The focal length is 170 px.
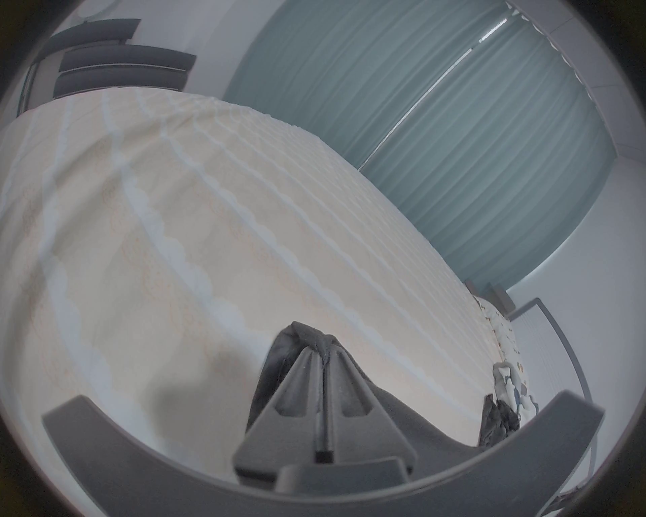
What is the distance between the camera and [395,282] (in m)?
0.276

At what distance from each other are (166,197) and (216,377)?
5.54 inches

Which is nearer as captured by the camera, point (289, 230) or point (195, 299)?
point (195, 299)

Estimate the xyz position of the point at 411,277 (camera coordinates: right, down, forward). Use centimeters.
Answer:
(18.8, 4.0, 34.4)

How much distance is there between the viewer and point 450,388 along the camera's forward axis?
0.188 meters

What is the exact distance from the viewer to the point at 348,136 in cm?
113.7

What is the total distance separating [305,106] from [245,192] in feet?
4.859

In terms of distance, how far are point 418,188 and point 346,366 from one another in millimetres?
1389

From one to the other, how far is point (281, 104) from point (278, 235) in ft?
5.454

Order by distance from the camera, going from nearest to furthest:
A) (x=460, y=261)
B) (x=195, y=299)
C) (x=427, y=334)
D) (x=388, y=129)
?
(x=195, y=299) → (x=427, y=334) → (x=388, y=129) → (x=460, y=261)

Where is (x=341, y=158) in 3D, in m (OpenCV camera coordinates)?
(0.110, -0.571, 0.910)

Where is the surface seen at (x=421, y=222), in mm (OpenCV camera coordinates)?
(767, -277, 1226)

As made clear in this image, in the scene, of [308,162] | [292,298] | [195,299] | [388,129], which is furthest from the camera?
[388,129]

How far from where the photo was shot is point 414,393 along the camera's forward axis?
0.145 metres

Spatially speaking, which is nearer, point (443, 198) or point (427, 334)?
point (427, 334)

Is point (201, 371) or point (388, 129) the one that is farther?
point (388, 129)

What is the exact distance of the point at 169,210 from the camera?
108 millimetres

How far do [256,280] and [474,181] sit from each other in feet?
5.015

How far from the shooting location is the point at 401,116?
37.29 inches

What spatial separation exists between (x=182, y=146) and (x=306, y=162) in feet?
0.988

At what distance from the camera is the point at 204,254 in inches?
4.33

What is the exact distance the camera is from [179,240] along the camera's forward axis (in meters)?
0.102

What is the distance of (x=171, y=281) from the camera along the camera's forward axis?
85 millimetres
